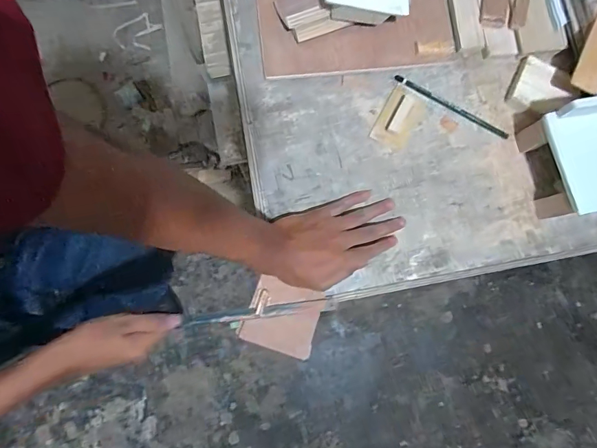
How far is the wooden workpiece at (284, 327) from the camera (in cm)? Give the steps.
Endpoints: (237, 328), (311, 351)
Real span ≈ 8.9 cm
Span in pixels = √((311 - 237)² + (351 - 328)²) = 77 px
Focal length ≈ 390 px
Distance from the camera = focal length × real span / span in pixels = 390 × 8.9 / 77 = 45.1 cm
